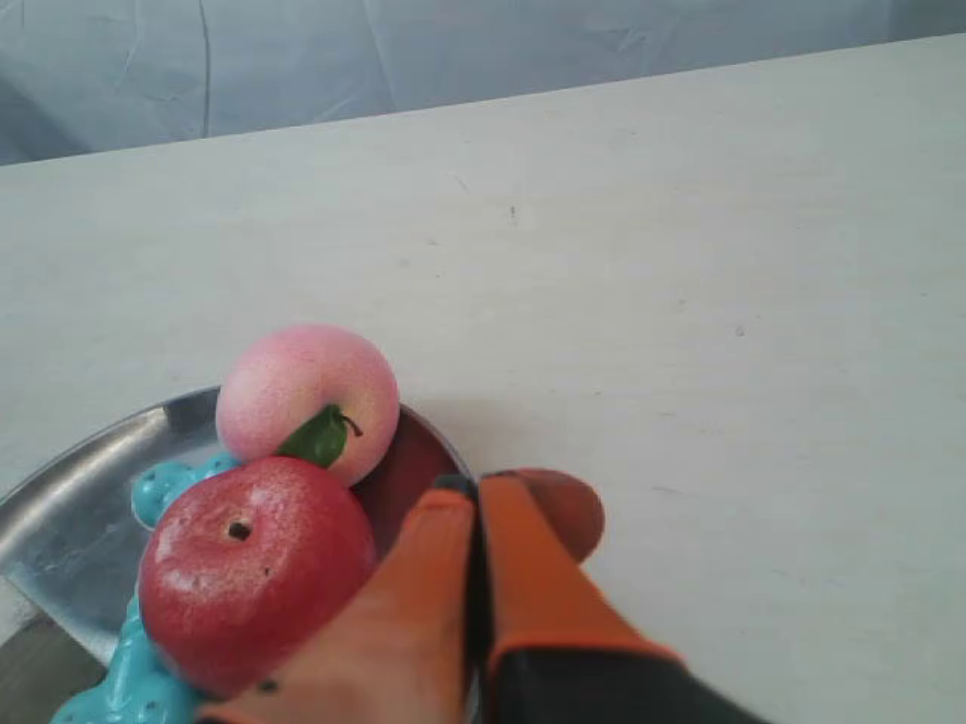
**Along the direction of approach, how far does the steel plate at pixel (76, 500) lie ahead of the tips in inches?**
8.4 inches more.

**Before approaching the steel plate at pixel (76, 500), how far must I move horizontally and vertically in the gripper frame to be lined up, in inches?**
Shift 7.6 inches to the left and 5.2 inches down.

